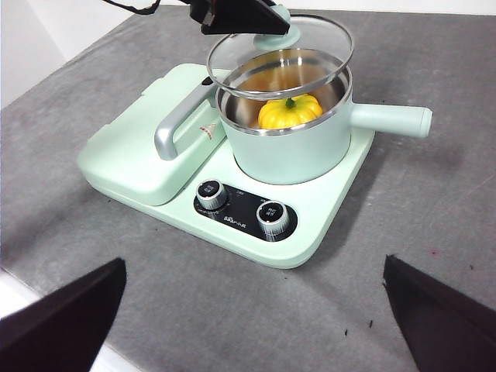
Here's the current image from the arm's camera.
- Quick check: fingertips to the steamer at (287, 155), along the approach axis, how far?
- 0.261 meters.
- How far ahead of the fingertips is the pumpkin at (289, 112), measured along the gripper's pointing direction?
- 0.328 meters.
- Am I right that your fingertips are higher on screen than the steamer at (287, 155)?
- No.
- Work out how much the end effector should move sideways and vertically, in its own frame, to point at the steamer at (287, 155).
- Right 0.035 meters / down 0.035 meters.
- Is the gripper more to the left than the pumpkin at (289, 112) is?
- Yes.
